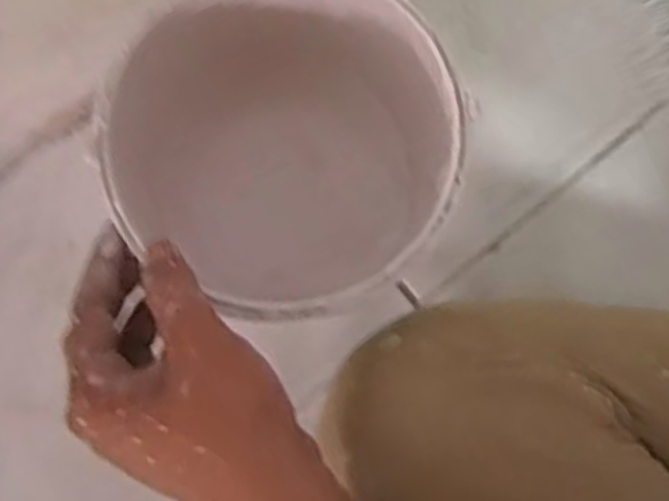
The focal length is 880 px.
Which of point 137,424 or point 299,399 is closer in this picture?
point 137,424

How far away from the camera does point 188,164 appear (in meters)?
0.58

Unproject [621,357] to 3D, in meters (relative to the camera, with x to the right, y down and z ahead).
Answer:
(0.142, 0.051, 0.461)

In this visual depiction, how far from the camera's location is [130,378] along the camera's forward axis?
1.252 feet

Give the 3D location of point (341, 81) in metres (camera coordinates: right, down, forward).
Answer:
(0.004, -0.115, 0.588)

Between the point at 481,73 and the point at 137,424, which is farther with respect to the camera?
the point at 481,73

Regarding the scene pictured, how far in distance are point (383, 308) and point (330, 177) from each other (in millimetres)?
96

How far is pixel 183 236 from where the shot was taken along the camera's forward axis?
58.5cm

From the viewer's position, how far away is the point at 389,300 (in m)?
0.61

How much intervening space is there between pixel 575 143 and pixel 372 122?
147 mm

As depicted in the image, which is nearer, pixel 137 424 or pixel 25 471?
pixel 137 424

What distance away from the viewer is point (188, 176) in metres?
0.58

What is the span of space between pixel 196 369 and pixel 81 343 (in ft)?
0.20

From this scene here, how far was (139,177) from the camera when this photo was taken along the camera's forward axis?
0.57 m

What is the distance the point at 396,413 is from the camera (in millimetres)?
433

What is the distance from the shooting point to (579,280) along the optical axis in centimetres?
63.1

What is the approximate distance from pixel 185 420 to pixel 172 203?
0.24 metres

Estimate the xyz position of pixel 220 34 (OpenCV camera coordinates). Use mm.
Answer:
(-76, -144, 567)

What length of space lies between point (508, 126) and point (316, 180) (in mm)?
141

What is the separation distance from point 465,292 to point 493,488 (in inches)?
8.70

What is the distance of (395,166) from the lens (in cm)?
60.1
